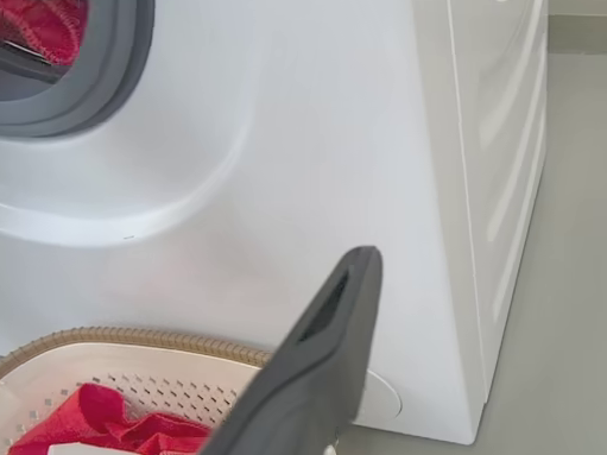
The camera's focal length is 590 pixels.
Tell me if the surface at [183, 63] is farther away than the surface at [68, 351]. Answer in JSON.
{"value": false}
What's the range from the camera to the surface at [455, 327] (centimetres)? Answer in JSON.
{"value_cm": 38.5}
The surface at [446, 275] vs the surface at [164, 219]: is the first one nearer the camera? Answer in JSON.
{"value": true}
Give the depth of the surface at [265, 250] relative to the camera. Use centimetres. Answer in JSON.
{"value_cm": 40.3}
Find the depth of the surface at [75, 65]. Use centimetres. Answer in JSON.
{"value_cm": 38.4}
